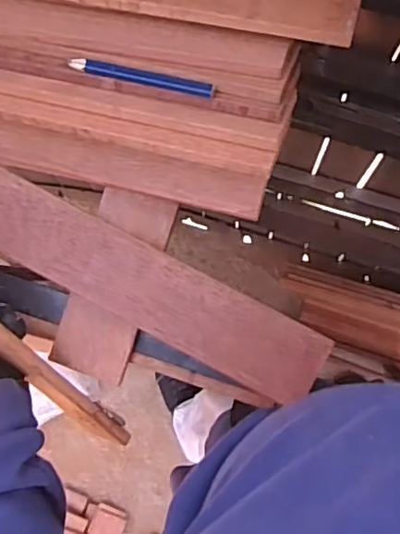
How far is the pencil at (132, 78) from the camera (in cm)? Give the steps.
Edge pixels: (68, 62), (215, 92)
Real size parallel to the image plane ≈ 11.5 cm
Apparent size = √((215 − 68)² + (92 − 62)²) = 150 px
Focal length ≈ 620 px
Distance from the camera = focal length × real size / apparent size = 620 × 11.5 / 150 = 47.5 cm
